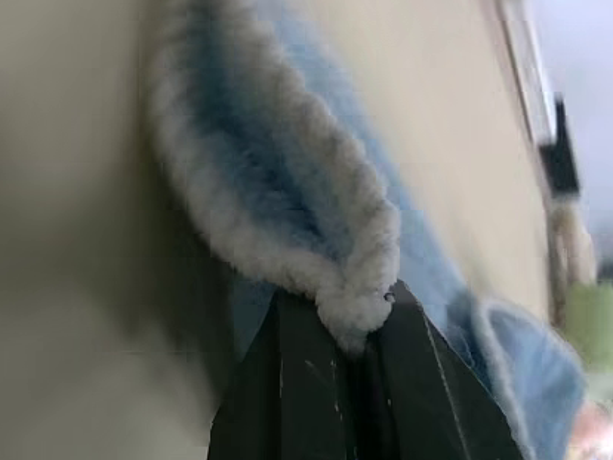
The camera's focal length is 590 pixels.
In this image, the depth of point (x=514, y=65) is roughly 66.0 cm.
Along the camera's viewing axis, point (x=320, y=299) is 7.7 cm out.
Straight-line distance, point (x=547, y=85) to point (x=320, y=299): 70.2 cm.
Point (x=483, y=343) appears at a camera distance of 20.2 cm.
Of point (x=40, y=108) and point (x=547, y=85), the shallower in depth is point (x=40, y=108).
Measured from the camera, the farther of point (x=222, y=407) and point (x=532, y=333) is point (x=532, y=333).
